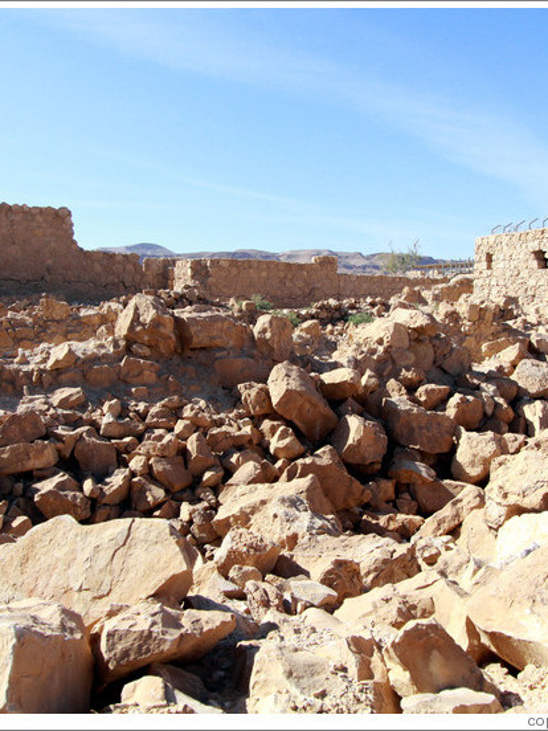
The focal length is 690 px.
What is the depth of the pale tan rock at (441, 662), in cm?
259.2
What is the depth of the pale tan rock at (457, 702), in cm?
235.9
